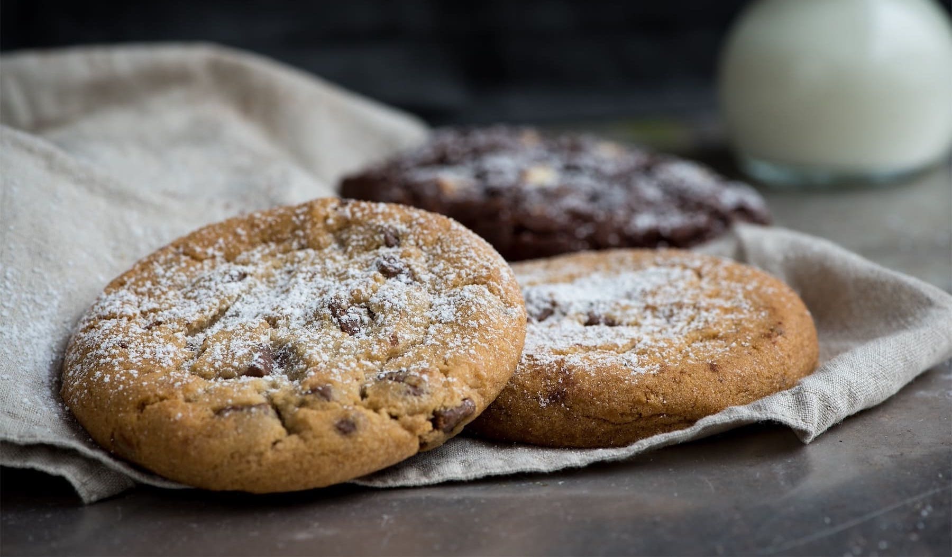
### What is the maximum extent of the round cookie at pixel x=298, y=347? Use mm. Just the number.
88

